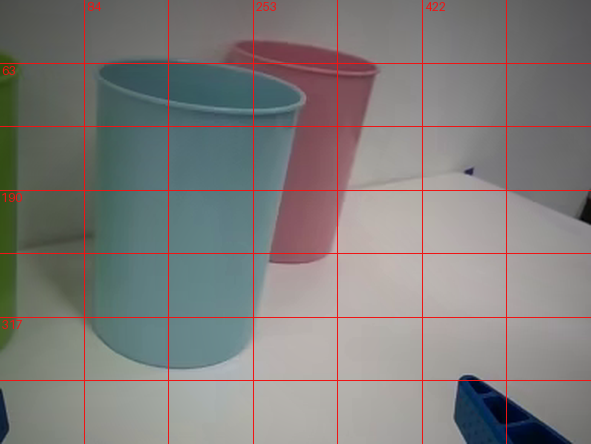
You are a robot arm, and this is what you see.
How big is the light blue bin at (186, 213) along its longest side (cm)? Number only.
26.9
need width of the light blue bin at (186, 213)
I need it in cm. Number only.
14.2
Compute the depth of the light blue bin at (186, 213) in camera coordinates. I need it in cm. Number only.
43.9
